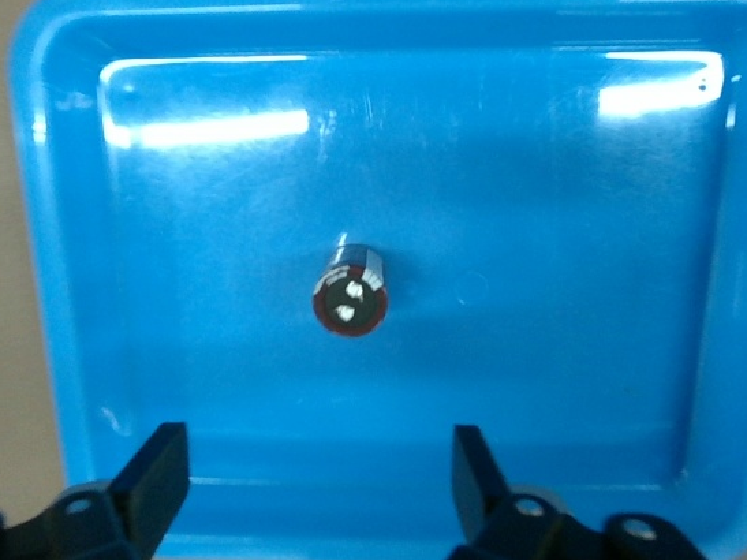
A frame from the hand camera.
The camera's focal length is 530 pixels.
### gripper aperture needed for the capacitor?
2.8 centimetres.

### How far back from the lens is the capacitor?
20.7 centimetres.

